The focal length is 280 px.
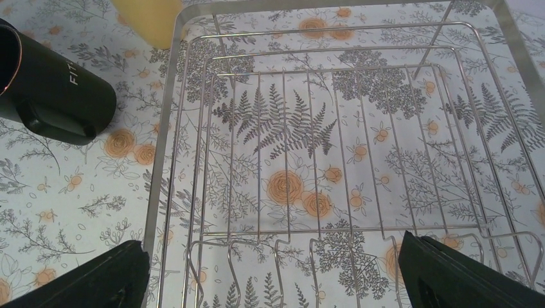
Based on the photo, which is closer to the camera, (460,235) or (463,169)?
(460,235)

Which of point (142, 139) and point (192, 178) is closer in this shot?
point (192, 178)

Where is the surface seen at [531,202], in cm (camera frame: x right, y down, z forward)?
(27.7, 4.9, 29.4)

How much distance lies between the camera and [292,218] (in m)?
0.301

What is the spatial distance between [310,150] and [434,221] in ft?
0.505

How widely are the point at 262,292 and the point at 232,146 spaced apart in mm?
163

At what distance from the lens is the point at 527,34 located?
14.68 inches

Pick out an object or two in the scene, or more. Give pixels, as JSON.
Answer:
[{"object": "rack", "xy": [165, 128]}]

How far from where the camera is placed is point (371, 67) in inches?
14.16

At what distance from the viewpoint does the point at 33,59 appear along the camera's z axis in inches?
9.81

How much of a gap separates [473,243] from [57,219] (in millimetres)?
457

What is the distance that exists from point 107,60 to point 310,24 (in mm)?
300

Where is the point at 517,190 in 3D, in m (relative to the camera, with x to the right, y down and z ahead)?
(0.266, 0.038, 0.299)

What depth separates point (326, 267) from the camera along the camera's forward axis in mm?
282

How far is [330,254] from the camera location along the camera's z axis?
286mm

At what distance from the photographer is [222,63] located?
0.382 m

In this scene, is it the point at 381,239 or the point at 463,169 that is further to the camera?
the point at 463,169

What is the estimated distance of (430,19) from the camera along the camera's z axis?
39.2 cm
